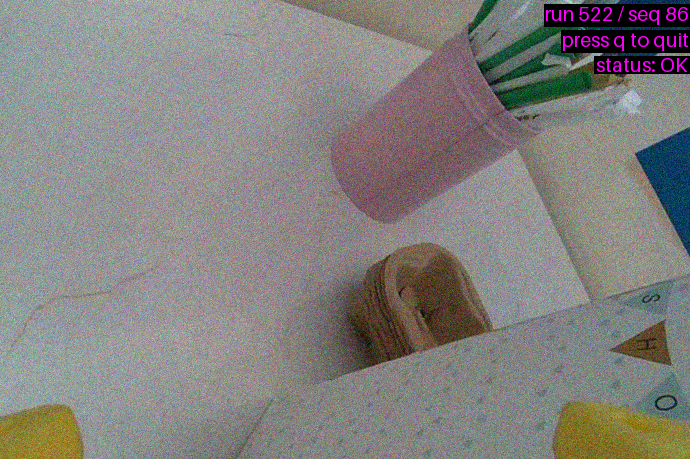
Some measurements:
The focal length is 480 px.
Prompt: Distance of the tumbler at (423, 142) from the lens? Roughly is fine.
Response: As far as I can tell, the tumbler at (423, 142) is 376 mm from the camera.

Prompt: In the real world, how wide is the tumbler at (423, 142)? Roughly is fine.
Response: For the tumbler at (423, 142), the width is 97 mm.

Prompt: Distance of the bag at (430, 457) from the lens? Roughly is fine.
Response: Looking through the camera, the bag at (430, 457) is about 159 mm away.

